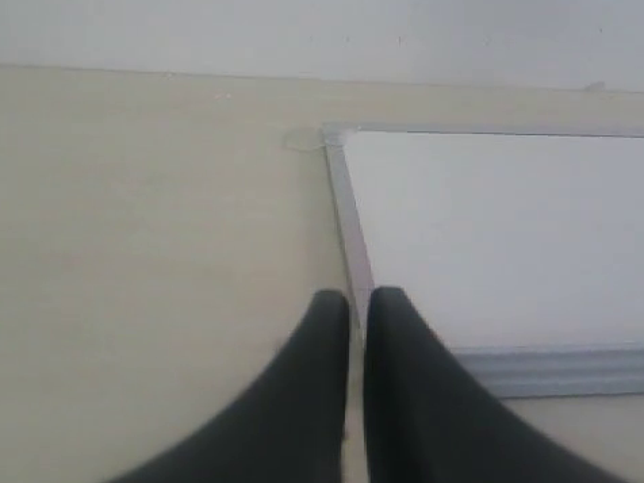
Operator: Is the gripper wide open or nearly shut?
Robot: The gripper is nearly shut, with only a narrow gap between its fingers.
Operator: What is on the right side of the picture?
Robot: A white board with a grey frame
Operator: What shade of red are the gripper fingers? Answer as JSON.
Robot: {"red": false, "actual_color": "black"}
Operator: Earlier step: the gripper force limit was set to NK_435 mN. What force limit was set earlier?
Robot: The gripper force limit was set to NK_435 mN.
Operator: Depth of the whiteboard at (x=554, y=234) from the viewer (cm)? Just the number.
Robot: 46.9
